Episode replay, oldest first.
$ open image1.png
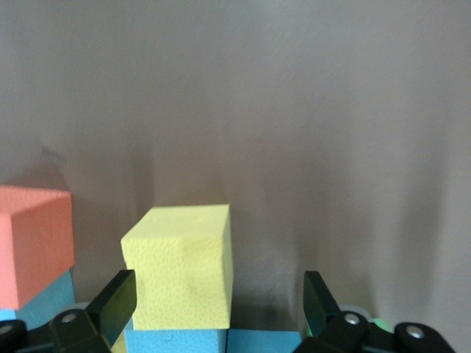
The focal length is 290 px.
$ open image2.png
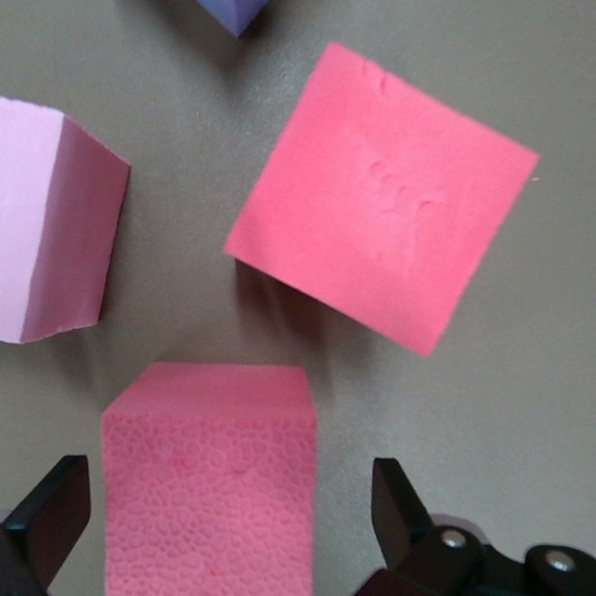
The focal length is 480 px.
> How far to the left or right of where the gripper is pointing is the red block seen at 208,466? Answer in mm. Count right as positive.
-4
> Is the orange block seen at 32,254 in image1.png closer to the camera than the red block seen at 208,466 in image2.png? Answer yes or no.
No.
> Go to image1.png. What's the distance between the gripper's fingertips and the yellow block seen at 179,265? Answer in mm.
27
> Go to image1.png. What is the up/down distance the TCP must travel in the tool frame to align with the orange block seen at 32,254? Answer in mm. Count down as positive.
-12
